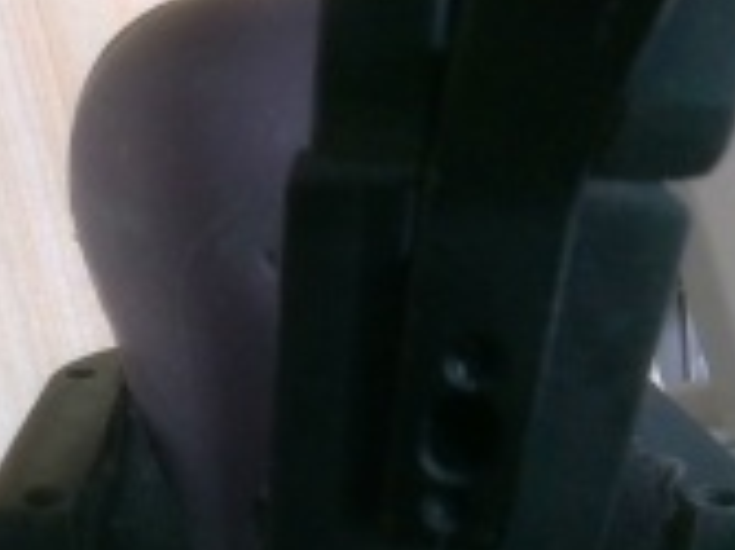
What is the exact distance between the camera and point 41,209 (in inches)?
8.80

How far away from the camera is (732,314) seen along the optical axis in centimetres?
107.0

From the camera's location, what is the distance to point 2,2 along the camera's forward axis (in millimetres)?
231

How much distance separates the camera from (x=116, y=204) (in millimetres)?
71

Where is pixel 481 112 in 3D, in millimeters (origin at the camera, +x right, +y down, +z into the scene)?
(6, -9, 53)

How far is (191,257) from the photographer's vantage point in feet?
0.23

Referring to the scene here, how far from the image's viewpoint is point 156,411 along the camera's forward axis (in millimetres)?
76

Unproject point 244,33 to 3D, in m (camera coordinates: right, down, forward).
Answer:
(-0.009, -0.018, 0.071)

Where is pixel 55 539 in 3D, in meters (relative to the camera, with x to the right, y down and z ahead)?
(-0.022, 0.019, 0.065)

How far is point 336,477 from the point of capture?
2.49 inches

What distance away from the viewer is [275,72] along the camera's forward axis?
0.07 meters

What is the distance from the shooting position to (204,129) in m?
0.07

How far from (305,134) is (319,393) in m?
0.02

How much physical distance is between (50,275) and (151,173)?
16.3 cm
